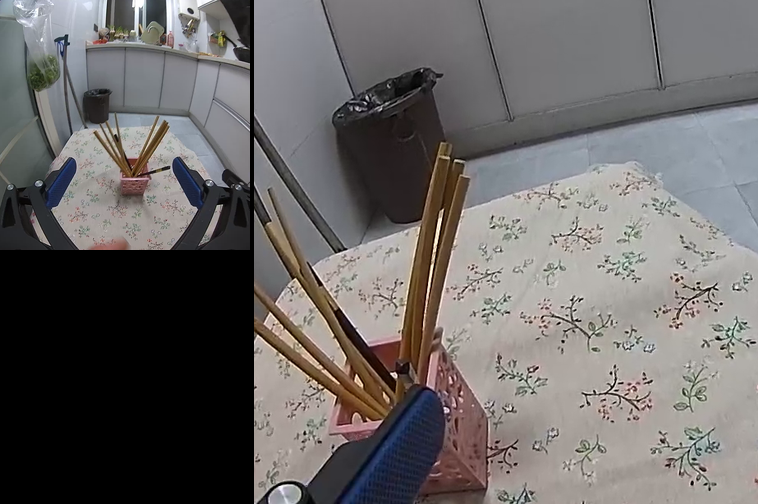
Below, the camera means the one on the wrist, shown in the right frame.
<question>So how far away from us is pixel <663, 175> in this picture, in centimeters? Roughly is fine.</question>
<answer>Roughly 108 centimeters</answer>
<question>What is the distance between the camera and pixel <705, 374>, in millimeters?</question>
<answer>Roughly 355 millimeters</answer>
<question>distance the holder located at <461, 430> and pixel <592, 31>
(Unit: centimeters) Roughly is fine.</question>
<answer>Roughly 107 centimeters</answer>
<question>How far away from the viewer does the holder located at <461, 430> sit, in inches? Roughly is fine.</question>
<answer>Roughly 13 inches</answer>
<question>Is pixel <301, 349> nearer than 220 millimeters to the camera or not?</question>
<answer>No</answer>
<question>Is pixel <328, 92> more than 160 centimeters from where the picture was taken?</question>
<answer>No</answer>
